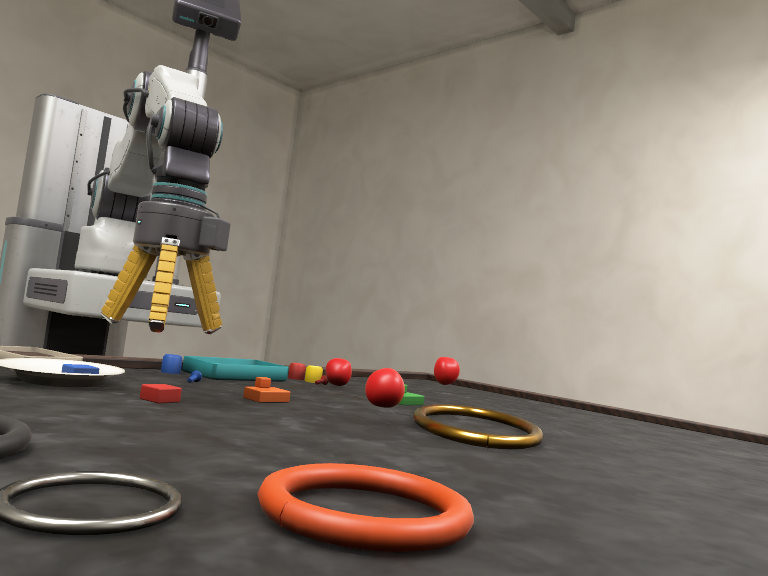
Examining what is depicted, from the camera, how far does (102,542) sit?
0.976 ft

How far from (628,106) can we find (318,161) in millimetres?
3009

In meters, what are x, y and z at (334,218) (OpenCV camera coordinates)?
(-0.457, -0.642, 5.638)

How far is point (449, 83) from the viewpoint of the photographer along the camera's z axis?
4.887 metres

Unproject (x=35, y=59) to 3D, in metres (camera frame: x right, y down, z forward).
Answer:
(-2.576, -1.689, 4.510)

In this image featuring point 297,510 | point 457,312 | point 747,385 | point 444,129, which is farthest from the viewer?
point 444,129

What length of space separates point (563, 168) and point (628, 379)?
1.445 metres

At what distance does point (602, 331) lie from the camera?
375.5 cm

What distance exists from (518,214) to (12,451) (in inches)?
161.14

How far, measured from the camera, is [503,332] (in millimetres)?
4238

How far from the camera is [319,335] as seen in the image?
18.257 ft

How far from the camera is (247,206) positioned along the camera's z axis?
19.282 feet

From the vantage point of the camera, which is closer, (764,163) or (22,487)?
(22,487)

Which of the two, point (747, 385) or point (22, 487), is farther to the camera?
point (747, 385)

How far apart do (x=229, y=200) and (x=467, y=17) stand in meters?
2.694

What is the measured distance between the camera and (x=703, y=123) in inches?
138.17

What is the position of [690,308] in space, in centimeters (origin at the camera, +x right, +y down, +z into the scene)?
(172.1, 11.5, 342.6)

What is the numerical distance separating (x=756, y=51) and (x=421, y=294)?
104.01 inches

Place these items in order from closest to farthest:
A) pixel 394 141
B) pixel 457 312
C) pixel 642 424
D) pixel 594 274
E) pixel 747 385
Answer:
pixel 642 424, pixel 747 385, pixel 594 274, pixel 457 312, pixel 394 141

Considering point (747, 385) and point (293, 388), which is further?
point (747, 385)

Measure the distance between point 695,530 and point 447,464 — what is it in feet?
0.695

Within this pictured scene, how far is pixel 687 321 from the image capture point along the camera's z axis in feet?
11.245

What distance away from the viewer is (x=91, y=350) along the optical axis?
1366 millimetres
